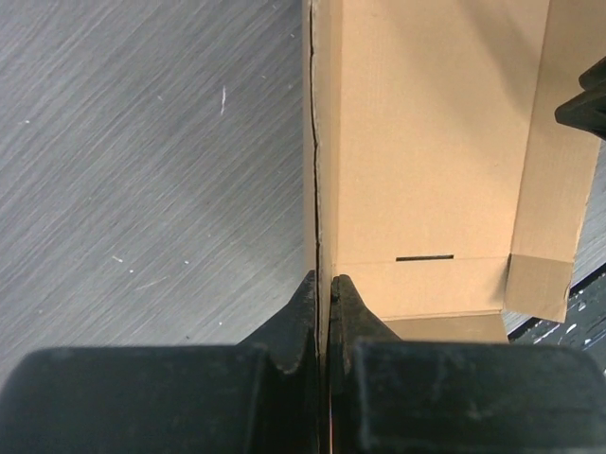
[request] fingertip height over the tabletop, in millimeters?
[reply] 249
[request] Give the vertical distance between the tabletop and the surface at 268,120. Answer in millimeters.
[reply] 0
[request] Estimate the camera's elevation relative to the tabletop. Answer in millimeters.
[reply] 388
